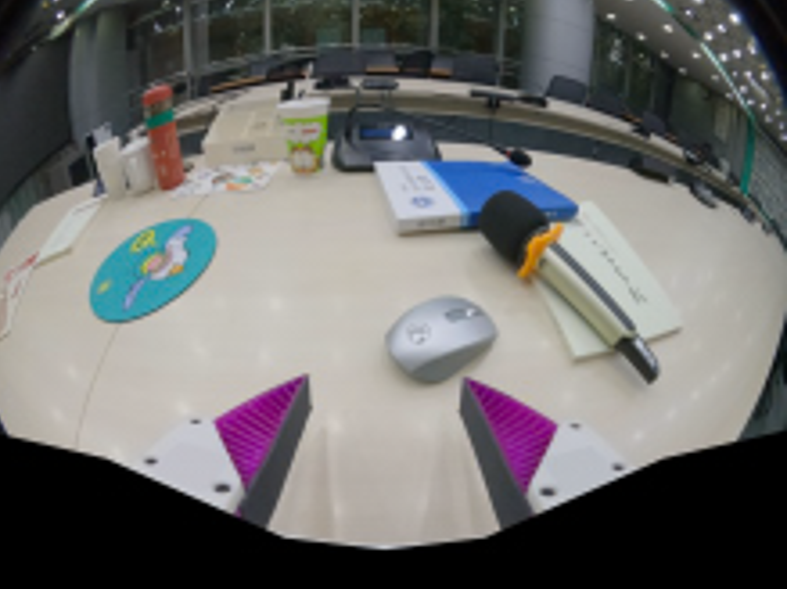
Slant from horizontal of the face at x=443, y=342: 11°
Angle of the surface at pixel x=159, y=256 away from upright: 90°
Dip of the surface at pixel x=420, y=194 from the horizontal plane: 1°
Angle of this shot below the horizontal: 44°
